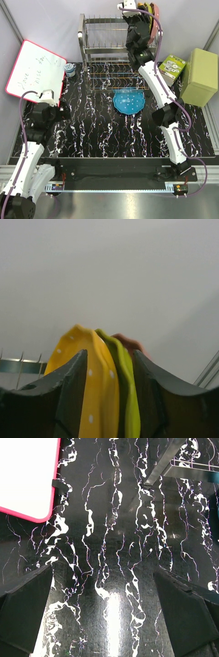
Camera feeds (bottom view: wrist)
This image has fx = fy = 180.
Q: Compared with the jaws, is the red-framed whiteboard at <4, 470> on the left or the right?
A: left
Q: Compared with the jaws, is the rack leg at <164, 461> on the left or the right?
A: right
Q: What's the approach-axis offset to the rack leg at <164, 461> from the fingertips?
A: 22 centimeters
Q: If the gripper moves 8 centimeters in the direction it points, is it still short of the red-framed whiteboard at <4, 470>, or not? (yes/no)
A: yes
